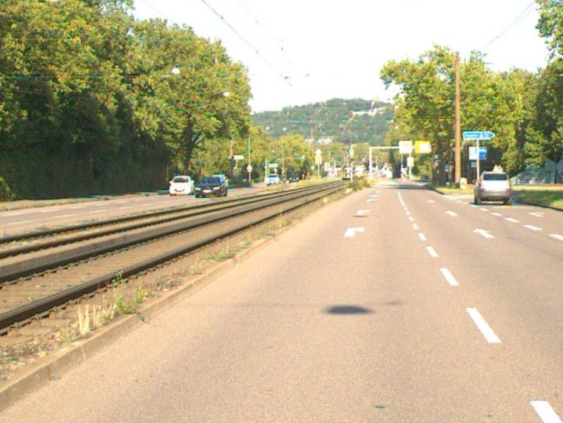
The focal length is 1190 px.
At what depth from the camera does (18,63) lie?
6977cm

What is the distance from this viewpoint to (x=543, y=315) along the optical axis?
1261 cm

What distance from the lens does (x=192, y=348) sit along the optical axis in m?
10.5

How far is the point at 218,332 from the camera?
1158 cm

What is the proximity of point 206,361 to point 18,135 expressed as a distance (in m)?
73.1

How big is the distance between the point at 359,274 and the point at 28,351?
342 inches

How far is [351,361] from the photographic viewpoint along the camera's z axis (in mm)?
9661

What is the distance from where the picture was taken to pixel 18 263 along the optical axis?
62.9 ft

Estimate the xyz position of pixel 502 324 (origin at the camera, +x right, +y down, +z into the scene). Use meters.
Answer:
(2.23, 1.10, 11.95)

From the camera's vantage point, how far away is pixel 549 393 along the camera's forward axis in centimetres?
812

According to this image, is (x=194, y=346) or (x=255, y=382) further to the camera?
(x=194, y=346)

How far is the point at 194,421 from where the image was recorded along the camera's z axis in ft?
24.3

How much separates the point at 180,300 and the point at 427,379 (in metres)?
6.13

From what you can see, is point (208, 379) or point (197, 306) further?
point (197, 306)

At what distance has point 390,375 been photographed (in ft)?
29.3

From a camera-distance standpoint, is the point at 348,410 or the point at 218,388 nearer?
the point at 348,410

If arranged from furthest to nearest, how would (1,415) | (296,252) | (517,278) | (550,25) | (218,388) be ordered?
(550,25) > (296,252) > (517,278) > (218,388) > (1,415)

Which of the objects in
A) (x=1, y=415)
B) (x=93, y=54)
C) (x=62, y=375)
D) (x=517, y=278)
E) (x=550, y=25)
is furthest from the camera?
(x=93, y=54)

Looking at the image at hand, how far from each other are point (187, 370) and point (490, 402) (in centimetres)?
259

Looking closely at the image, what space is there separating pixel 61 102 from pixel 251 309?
70.4 meters

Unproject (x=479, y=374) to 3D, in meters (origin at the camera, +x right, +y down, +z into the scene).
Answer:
(1.49, 1.18, 8.97)

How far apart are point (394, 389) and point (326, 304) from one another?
556 centimetres

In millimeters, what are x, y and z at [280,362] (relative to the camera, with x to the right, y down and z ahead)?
(-7, 1147, 9651)
